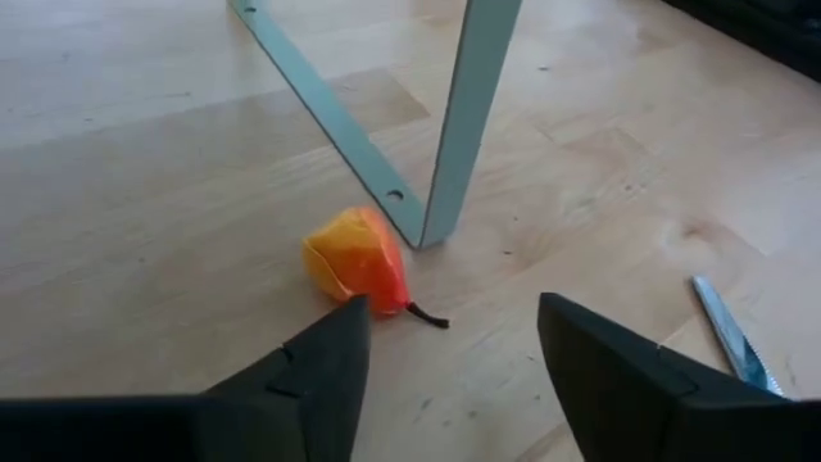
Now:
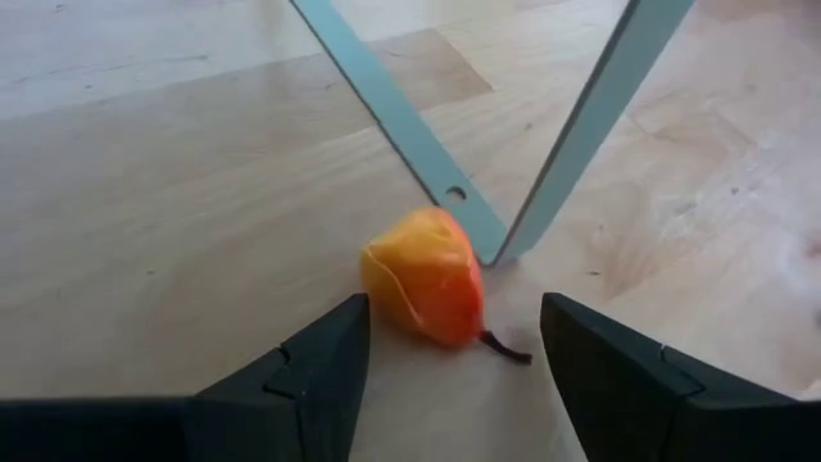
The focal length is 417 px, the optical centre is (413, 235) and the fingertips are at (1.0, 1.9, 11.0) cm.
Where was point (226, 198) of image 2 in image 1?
[203, 203]
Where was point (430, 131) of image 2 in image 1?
[376, 148]
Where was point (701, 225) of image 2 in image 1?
[598, 214]
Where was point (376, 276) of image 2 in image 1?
[312, 259]
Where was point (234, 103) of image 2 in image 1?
[212, 129]
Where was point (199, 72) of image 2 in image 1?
[183, 106]
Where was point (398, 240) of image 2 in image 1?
[327, 232]
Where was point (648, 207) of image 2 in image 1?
[556, 202]
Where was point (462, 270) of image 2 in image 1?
[377, 252]
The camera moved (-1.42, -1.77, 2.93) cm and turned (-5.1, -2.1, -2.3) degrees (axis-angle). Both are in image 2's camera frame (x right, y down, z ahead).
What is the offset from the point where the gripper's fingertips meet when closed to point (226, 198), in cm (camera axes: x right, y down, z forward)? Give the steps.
Same point in image 1: (203, 203)
Lens distortion: small
With the camera's turn undone = (203, 203) rotated by (5.1, 2.1, 2.3) degrees = (222, 158)
Shift in y = 158 - 198 = -40 px
Pixels from centre = 158 - 235 = -77 px
Depth = (focal length · move down - pixels from centre · move ahead) / shift = (417 · (-1.77) - (-77) · 2.93) / (-40) = (-738.09 - (-225.61)) / (-40) = -512.48 / (-40) = 12.8 cm
Right of the camera = (x - centre x) · depth / focal length = (226 - 413) · 12.8 / 417 = -5.7 cm
Down from the camera = (y - centre y) · depth / focal length = (198 - 235) · 12.8 / 417 = -1.1 cm
Offset = (right, down, depth) - fingertips = (-5.7, -1.1, 12.8) - (1.0, 1.9, 11.0) = (-6.7, -3.0, 1.8) cm
Would closing now pinch that exact spot? no
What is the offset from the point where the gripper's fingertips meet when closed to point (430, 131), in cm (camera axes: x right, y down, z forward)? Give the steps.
Same point in image 1: (376, 148)
Lens distortion: small
With the camera's turn undone = (376, 148) rotated by (5.1, 2.1, 2.3) degrees = (395, 108)
Shift in x = 395 - 430 = -35 px
Pixels from centre = 395 - 413 = -18 px
Depth = (focal length · move right - pixels from centre · move ahead) / shift = (417 · (-1.42) - (-18) · 2.93) / (-35) = (-592.14 - (-52.74)) / (-35) = -539.4 / (-35) = 15.4 cm
Right of the camera = (x - centre x) · depth / focal length = (430 - 413) · 15.4 / 417 = 0.6 cm
Down from the camera = (y - centre y) · depth / focal length = (131 - 235) · 15.4 / 417 = -3.8 cm
Offset = (right, down, depth) - fingertips = (0.6, -3.8, 15.4) - (1.0, 1.9, 11.0) = (-0.4, -5.7, 4.4) cm
Would closing now pinch that exact spot? no
